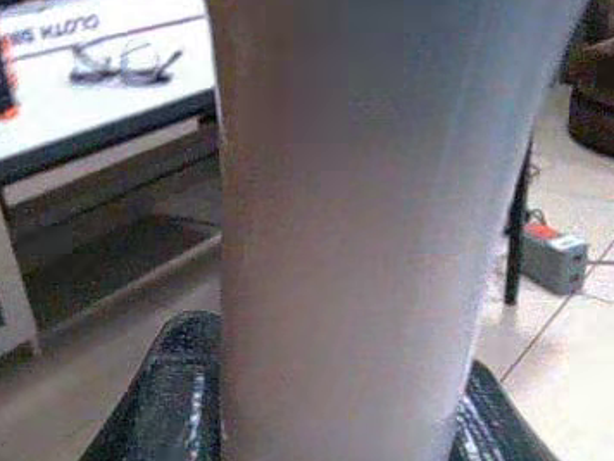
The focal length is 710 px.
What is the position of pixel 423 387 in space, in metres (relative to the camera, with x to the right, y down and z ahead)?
(0.009, 0.012, 0.056)

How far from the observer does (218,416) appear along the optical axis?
0.212 ft

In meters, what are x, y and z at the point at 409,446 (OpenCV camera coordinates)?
(0.008, 0.018, 0.057)

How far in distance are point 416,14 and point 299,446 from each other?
0.03 metres

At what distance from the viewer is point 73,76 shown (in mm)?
730

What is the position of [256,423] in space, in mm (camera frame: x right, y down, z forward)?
(-4, 16, 58)

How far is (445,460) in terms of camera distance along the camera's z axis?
0.204ft

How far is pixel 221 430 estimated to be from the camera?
0.06 metres

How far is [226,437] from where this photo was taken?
6.2cm

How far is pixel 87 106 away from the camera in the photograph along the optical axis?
64.3 cm

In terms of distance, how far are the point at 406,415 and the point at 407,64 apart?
0.03m

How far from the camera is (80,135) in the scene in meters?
0.57

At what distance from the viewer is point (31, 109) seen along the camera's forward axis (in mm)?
641

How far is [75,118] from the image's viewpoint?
0.61 metres
